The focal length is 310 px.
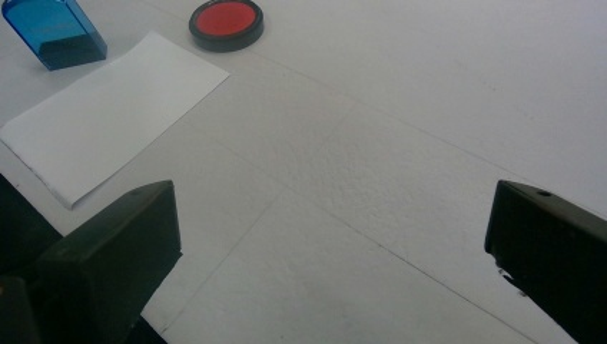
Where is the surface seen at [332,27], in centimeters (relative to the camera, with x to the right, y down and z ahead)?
(2.8, -13.5, 29.1)

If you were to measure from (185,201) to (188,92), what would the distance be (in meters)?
0.10

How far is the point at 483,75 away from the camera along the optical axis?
0.25 metres

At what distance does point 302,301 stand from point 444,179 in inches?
4.62

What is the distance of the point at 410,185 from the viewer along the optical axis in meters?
0.20

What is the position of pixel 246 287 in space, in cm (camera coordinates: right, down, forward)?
(-3.1, 6.4, 17.1)

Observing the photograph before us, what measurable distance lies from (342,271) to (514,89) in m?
0.20

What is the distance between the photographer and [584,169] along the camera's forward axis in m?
0.20

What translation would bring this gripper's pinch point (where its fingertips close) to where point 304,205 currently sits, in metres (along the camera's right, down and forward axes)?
(-0.008, 0.015, 0.083)

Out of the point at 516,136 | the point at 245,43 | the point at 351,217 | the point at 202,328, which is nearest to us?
the point at 202,328

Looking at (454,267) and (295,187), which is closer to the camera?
(454,267)

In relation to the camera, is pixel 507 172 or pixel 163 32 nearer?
pixel 507 172

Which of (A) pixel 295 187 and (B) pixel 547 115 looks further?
(B) pixel 547 115

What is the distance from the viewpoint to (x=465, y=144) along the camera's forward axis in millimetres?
215

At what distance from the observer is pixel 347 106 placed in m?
0.24

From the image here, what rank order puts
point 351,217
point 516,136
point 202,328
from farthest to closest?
point 516,136
point 351,217
point 202,328

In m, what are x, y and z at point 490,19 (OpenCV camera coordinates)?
(0.175, -0.142, 0.288)

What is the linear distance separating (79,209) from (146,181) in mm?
44

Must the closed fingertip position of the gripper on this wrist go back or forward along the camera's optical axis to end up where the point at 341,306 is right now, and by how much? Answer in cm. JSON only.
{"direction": "forward", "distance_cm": 5.2}

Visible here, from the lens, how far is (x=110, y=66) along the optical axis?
0.896ft

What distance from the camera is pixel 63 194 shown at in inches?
8.13

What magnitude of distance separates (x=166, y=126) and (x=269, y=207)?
4.18 inches

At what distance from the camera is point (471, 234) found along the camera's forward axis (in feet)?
0.59

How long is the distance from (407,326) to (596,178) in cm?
15.7

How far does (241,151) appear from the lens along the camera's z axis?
0.22 metres

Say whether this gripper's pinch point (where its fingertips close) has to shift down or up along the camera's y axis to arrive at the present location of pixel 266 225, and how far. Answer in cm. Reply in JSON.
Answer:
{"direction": "down", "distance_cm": 2.7}

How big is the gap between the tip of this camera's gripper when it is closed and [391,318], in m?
0.09
